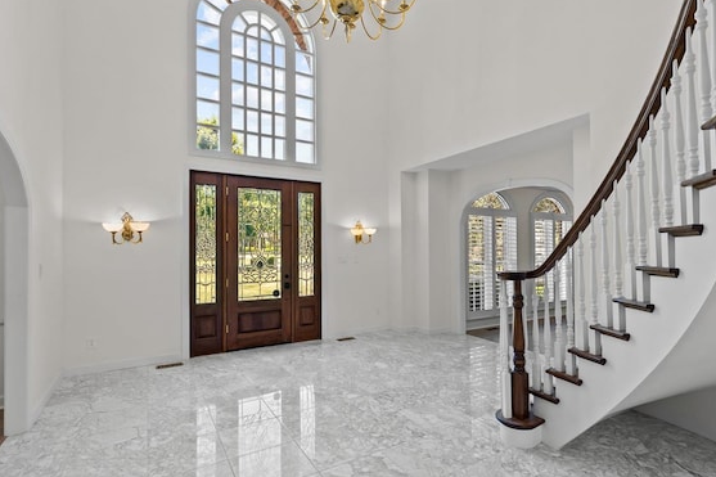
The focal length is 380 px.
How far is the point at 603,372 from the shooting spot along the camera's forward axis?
7.41ft

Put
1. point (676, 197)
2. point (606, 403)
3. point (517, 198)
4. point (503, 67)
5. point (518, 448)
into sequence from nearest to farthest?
point (676, 197) → point (606, 403) → point (518, 448) → point (503, 67) → point (517, 198)

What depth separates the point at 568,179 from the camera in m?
4.78

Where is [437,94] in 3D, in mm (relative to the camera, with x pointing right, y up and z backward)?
(1189, 2134, -5674)

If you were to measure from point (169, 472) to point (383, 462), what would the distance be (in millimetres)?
1400

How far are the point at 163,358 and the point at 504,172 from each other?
534 cm

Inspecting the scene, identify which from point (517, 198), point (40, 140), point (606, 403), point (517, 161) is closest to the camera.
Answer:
point (606, 403)

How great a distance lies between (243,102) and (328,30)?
1986 millimetres

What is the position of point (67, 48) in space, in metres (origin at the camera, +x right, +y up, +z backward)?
(-3.39, 2.23, -4.61)

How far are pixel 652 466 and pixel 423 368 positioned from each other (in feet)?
7.85

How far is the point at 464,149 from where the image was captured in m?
5.21

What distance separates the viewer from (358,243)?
21.1 feet

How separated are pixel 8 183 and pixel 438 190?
5.35 metres

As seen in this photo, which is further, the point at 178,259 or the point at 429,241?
the point at 429,241

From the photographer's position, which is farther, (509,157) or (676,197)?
(509,157)

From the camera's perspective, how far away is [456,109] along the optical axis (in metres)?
5.33

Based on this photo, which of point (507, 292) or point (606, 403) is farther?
point (507, 292)

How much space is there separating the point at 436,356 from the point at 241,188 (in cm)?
359

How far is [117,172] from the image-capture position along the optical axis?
4.82m

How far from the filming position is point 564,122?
13.2 ft

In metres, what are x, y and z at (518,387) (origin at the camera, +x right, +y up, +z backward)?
(1.16, -1.08, -2.74)

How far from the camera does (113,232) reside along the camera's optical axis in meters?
4.73

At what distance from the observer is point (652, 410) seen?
3177 millimetres
